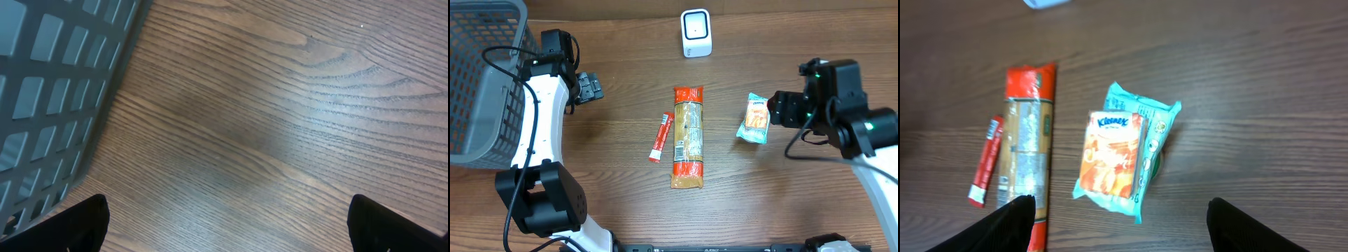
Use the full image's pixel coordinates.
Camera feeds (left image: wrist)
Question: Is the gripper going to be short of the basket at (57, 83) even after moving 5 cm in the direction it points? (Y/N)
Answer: Y

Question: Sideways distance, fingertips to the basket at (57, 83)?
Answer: Relative to the jaws, the side-to-side position of the basket at (57, 83) is 11 cm left.

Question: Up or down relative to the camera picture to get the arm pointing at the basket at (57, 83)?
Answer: For pointing at the basket at (57, 83), the required shift in the wrist image is up.

